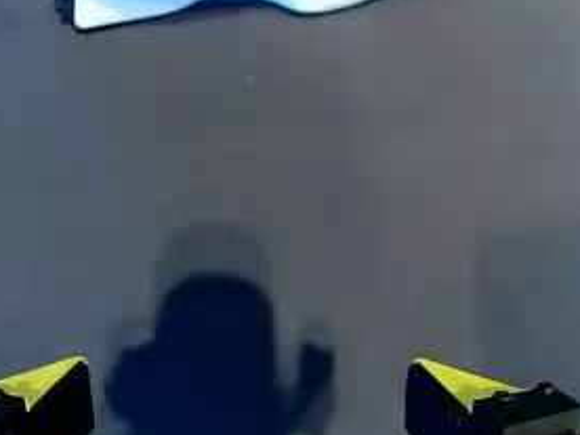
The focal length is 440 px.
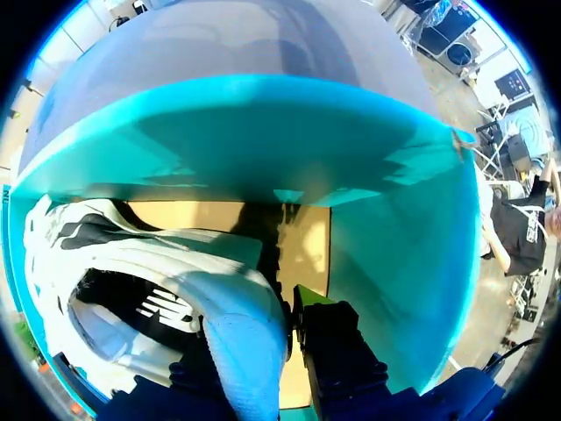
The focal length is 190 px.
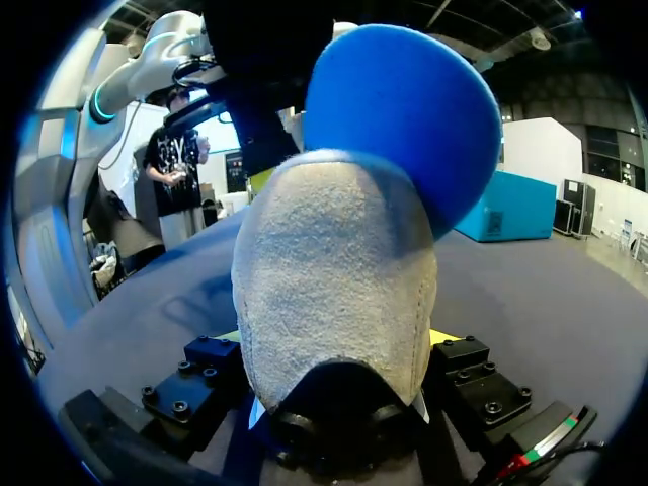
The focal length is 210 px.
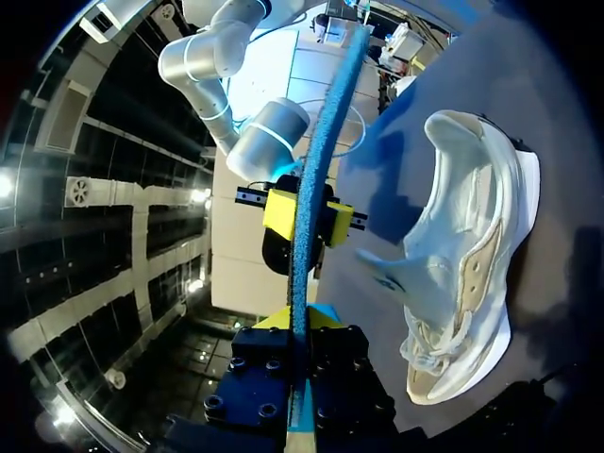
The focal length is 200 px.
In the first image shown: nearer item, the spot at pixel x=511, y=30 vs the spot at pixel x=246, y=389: the spot at pixel x=246, y=389
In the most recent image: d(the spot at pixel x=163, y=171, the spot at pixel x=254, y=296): 457.4 cm
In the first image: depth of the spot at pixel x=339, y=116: 27.9 cm
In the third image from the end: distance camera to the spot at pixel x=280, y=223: 16.2 cm
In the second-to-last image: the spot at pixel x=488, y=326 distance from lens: 14.4 cm
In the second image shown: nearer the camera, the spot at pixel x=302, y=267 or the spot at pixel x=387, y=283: the spot at pixel x=387, y=283
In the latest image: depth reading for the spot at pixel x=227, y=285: 253.9 cm
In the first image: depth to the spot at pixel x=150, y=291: 24.9 cm
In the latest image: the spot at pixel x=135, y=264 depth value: 380.8 cm
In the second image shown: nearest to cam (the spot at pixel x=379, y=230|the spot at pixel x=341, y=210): the spot at pixel x=379, y=230
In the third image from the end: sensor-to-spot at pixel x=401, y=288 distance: 6.5 cm
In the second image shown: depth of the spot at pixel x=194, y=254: 7.9 cm
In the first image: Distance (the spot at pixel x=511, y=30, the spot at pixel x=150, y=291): 34.0 cm
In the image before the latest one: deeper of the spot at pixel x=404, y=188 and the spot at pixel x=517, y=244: the spot at pixel x=517, y=244
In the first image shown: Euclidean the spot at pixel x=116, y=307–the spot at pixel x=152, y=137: 10.6 cm
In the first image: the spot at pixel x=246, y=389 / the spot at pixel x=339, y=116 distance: 18.0 cm
